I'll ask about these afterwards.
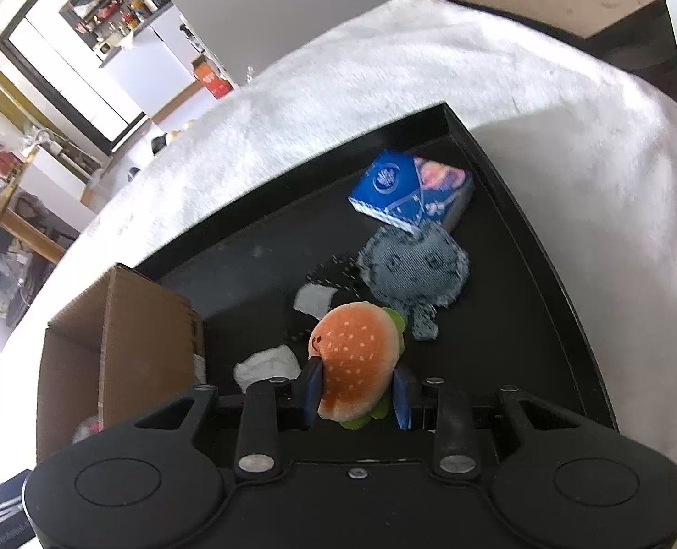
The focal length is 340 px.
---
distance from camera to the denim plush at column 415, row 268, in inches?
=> 7 inches.
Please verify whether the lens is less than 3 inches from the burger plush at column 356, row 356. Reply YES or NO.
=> NO.
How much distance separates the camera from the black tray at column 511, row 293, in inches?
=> 6 inches.
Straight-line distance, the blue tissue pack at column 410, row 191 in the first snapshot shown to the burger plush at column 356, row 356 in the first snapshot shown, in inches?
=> 4 inches.
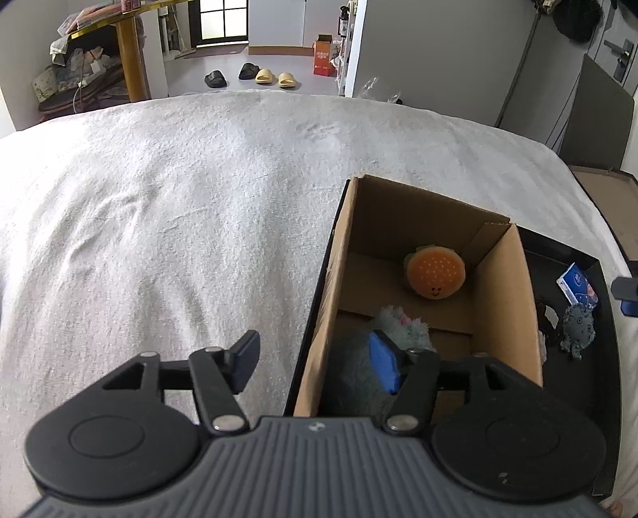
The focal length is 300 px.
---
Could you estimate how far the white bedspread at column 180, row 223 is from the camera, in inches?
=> 12 inches.
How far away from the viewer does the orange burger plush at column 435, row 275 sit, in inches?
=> 9 inches.
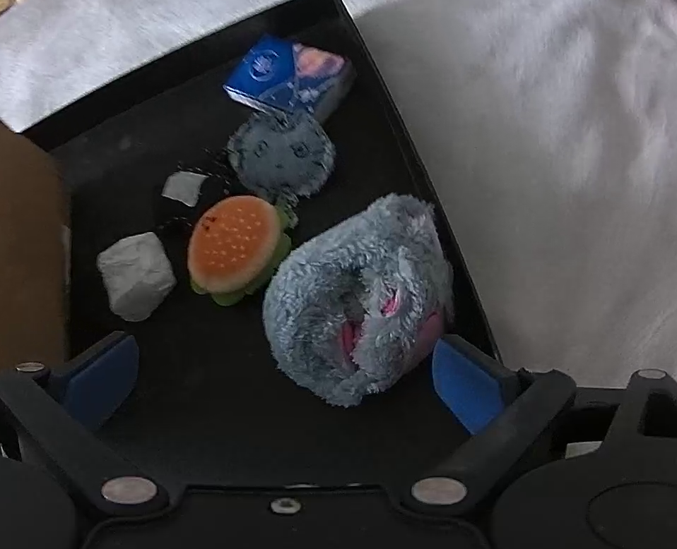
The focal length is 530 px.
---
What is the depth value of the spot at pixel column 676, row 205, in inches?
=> 9 inches.
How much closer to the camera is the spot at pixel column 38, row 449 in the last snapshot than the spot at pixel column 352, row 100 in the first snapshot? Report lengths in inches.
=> 10 inches.
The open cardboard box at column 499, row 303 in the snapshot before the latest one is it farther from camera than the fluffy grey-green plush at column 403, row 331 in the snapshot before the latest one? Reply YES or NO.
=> YES.
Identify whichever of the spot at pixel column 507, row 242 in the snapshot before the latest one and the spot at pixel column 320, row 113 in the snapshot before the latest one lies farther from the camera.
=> The spot at pixel column 320, row 113 in the snapshot before the latest one.
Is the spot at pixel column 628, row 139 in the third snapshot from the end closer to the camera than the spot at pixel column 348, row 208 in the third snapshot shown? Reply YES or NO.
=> YES.
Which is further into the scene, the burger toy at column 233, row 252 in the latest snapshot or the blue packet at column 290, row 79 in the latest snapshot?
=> The blue packet.
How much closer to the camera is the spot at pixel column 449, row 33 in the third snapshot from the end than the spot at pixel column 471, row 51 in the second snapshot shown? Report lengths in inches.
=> 27 inches.
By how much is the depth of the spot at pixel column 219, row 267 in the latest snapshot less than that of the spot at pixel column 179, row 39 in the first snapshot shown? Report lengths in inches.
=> 57 inches.
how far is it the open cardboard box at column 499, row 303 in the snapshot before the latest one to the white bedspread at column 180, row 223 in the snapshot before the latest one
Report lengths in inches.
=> 13 inches.
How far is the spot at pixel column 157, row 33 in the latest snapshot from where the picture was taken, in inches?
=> 16 inches.
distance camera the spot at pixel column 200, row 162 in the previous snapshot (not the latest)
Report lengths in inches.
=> 15 inches.
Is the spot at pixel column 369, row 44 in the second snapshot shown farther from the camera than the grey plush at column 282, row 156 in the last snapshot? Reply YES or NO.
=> YES.
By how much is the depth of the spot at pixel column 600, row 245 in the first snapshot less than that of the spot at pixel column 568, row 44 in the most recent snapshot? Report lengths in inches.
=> 5 inches.
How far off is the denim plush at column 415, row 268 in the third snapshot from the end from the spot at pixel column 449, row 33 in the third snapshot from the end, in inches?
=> 13 inches.
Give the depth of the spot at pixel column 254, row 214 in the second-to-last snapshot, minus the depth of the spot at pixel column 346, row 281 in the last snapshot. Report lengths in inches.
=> 4 inches.
